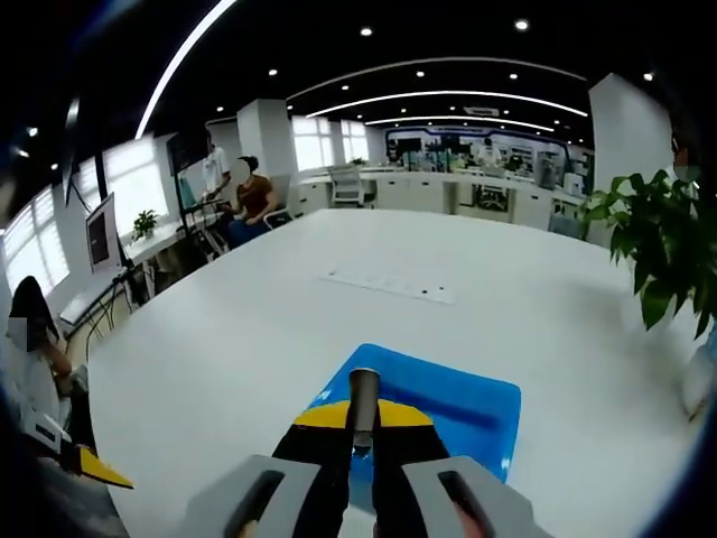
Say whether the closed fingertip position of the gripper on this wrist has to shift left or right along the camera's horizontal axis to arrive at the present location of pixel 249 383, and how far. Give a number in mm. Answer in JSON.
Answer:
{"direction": "left", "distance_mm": 148}

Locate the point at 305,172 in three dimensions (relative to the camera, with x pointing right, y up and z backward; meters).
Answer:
(-1.242, 2.487, -4.692)

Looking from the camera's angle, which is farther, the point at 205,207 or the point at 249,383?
the point at 205,207

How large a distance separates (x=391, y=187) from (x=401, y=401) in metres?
2.620

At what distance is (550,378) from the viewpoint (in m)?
0.209

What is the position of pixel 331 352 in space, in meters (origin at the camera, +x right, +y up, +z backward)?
(-0.041, -0.090, -0.304)

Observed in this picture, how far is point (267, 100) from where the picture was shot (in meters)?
3.092

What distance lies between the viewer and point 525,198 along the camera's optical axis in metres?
1.767

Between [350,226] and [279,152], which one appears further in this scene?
[279,152]

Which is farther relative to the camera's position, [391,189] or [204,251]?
[391,189]

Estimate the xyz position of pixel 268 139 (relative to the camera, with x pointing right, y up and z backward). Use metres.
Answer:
(-1.695, 2.640, -3.467)

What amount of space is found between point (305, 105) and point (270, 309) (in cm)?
534.0

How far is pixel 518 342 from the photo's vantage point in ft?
0.896

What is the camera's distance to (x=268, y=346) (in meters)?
0.321

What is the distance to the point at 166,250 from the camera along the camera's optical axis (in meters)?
2.033

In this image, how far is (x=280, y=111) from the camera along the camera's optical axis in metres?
3.430

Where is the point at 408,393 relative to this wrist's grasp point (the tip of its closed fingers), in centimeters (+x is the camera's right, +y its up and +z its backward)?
(4.5, -5.3, -10.3)

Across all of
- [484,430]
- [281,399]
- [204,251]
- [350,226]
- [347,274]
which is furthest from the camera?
[204,251]

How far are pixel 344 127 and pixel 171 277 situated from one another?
5.336 metres

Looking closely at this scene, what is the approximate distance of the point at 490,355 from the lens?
0.264 m

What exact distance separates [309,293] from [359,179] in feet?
8.342

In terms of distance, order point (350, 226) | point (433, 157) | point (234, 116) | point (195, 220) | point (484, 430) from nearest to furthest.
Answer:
point (484, 430) < point (350, 226) < point (195, 220) < point (234, 116) < point (433, 157)

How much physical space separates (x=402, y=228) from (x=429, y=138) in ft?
18.500

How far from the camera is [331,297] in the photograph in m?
0.422

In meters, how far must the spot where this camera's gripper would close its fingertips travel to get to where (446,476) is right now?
0.082

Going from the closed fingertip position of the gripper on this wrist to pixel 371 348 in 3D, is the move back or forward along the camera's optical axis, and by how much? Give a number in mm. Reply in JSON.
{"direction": "forward", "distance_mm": 108}

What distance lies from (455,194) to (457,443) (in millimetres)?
3132
